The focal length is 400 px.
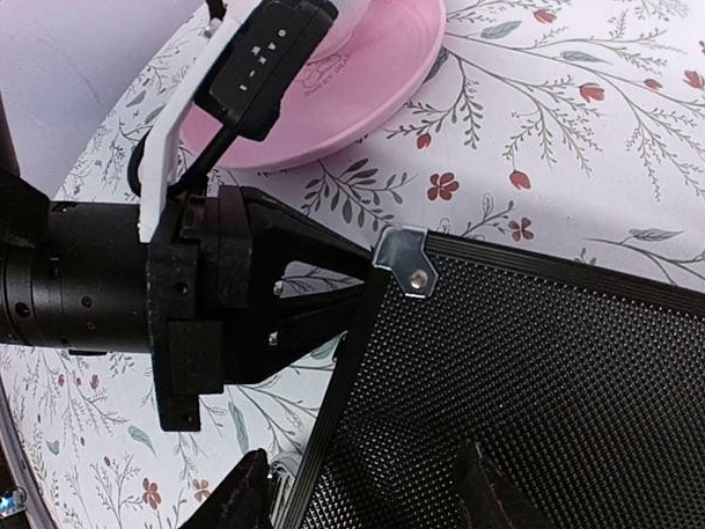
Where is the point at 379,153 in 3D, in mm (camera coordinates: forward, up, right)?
(208, 60, 14)

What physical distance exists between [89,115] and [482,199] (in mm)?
486

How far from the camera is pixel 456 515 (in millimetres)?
88

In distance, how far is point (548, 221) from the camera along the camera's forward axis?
6.44 inches

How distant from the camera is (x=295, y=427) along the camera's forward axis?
17.7 centimetres

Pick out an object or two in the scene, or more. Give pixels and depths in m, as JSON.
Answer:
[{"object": "pink saucer", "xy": [368, 72], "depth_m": 0.223}, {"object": "dimpled lid", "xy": [564, 384], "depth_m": 0.090}]

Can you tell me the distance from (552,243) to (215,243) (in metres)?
0.139

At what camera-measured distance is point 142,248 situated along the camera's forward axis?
0.113 m

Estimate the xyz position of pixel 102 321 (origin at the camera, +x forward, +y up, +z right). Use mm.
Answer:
(109, -18, -81)

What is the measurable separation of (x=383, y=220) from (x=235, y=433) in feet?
0.439

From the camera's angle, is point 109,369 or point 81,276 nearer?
point 81,276

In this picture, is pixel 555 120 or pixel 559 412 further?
pixel 555 120

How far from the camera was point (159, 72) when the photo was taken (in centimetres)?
34.4

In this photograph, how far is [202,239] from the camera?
97 millimetres

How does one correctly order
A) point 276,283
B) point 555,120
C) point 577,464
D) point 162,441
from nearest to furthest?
1. point 577,464
2. point 276,283
3. point 555,120
4. point 162,441

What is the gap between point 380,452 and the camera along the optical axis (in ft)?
0.335

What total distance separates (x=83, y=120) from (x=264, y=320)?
46.0cm

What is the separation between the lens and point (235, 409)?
0.630ft
